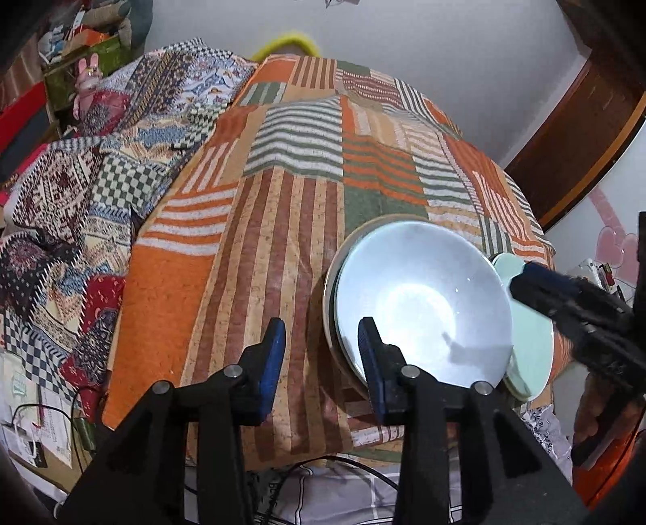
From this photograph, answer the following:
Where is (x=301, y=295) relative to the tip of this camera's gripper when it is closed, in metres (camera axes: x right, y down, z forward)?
(-0.017, -0.009, 0.056)

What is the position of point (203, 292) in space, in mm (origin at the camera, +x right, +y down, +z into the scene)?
(-98, 26, 184)

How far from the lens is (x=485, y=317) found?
16.9 centimetres

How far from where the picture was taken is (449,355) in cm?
17.1

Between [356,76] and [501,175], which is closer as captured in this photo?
[501,175]

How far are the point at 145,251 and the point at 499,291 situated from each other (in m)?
0.322

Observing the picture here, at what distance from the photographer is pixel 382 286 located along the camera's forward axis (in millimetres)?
185

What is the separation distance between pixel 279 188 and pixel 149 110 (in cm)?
61.0

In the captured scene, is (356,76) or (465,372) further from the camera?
(356,76)

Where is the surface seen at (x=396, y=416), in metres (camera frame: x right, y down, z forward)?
(0.022, 0.048, 0.063)

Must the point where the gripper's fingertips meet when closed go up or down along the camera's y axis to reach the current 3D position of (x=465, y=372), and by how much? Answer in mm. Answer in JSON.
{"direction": "down", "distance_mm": 51}

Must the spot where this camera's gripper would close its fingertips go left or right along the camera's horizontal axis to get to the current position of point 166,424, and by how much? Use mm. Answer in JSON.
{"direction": "left", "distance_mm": 45}

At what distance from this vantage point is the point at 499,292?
16.7 centimetres

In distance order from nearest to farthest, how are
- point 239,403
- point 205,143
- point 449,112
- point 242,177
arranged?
point 239,403 < point 242,177 < point 205,143 < point 449,112

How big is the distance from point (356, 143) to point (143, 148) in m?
0.421

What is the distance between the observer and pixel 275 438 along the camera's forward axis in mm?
128

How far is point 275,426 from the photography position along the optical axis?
0.434 feet

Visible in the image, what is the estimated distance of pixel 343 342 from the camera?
5.43 inches

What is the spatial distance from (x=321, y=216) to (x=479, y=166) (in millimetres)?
368

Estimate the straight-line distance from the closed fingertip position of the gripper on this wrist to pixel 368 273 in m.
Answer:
0.061

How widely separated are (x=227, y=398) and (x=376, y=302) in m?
0.137

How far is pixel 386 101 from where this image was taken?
53.9 cm

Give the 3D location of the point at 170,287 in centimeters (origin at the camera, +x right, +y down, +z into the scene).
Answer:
(-13.0, 2.2, 18.2)

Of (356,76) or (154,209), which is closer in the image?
(154,209)

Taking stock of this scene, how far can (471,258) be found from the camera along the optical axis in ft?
0.598

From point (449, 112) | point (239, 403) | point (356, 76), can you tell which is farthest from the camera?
point (449, 112)

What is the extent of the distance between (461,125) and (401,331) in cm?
207.4
